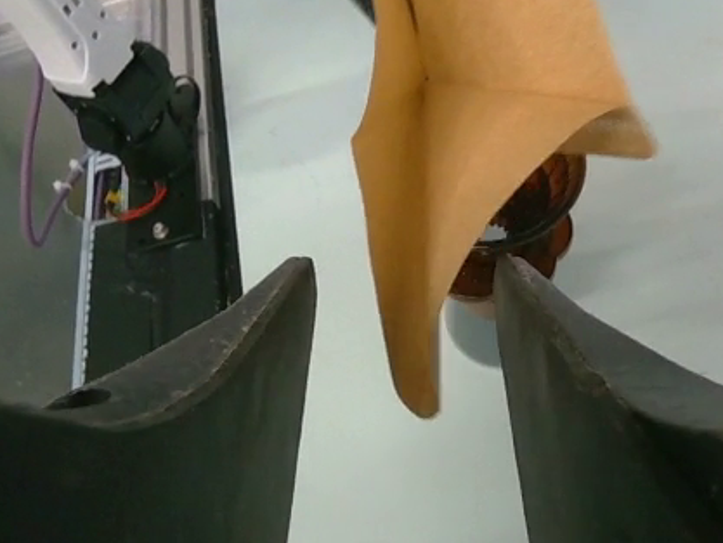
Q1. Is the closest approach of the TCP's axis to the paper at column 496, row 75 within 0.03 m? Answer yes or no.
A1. no

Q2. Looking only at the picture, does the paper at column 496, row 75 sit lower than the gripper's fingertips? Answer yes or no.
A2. no

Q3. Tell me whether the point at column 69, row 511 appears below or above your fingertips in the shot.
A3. below

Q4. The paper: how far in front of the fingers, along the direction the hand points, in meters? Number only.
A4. 0.018

